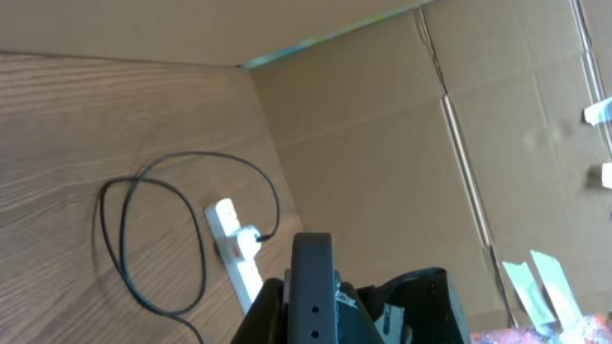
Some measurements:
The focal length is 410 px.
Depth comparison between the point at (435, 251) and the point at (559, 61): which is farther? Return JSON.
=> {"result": "point at (435, 251)"}
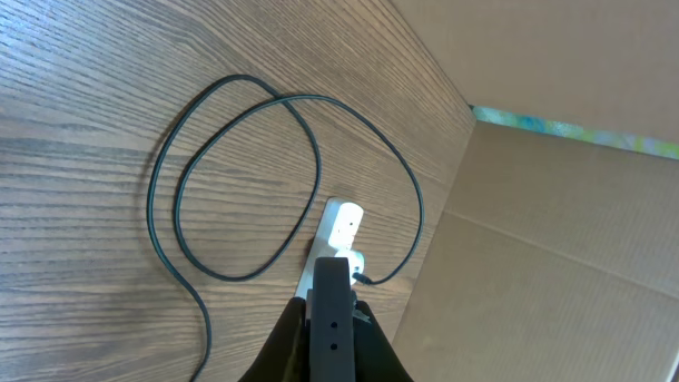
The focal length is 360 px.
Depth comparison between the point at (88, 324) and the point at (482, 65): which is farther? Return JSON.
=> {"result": "point at (482, 65)"}
